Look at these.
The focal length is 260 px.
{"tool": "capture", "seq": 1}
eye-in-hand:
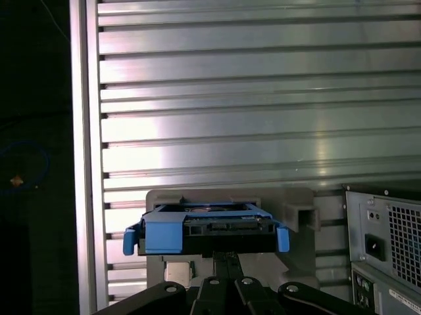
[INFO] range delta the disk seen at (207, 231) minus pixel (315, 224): -112 mm.
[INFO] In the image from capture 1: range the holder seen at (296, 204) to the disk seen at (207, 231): 169 mm.
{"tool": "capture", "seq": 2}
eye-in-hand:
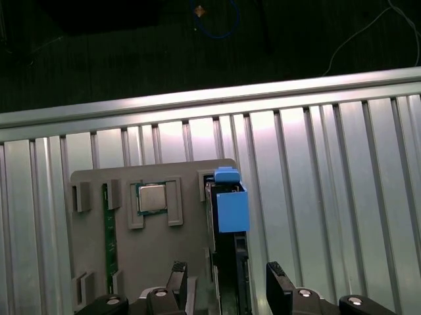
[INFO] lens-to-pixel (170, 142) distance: 332 mm.
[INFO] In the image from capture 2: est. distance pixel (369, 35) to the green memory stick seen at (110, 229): 1416 mm.
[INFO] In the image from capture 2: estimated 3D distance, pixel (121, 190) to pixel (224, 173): 191 mm.
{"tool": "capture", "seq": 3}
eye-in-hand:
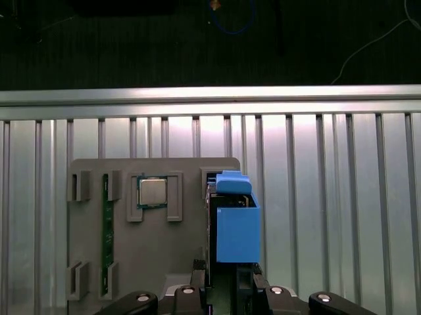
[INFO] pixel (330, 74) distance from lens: 1170 mm.
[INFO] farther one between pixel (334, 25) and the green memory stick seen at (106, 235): Pixel (334, 25).
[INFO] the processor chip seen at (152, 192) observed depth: 305 mm.
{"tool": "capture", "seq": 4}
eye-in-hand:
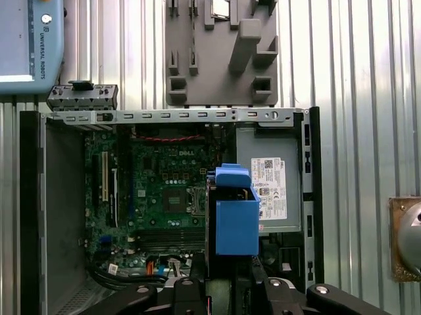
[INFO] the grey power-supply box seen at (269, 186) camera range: 325 mm.
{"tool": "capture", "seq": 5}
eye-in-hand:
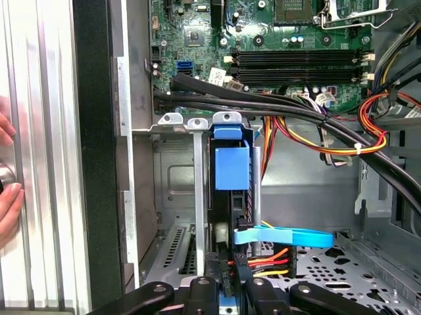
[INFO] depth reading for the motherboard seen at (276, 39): 287 mm.
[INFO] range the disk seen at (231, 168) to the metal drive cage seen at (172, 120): 47 mm.
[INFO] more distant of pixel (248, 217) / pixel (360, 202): Pixel (360, 202).
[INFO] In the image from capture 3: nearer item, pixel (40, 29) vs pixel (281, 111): Pixel (281, 111).
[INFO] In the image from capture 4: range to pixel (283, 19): 494 mm.
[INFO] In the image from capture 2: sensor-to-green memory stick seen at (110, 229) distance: 302 mm.
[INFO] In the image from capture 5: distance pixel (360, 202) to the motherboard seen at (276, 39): 195 mm.
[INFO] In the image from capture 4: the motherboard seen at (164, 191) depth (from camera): 458 mm.
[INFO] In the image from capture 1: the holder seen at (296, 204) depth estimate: 318 mm.
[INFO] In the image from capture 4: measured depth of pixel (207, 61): 477 mm.
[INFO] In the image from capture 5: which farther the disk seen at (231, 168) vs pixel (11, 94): Pixel (11, 94).
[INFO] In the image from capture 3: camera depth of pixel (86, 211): 310 mm.
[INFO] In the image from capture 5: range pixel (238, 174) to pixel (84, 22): 120 mm.
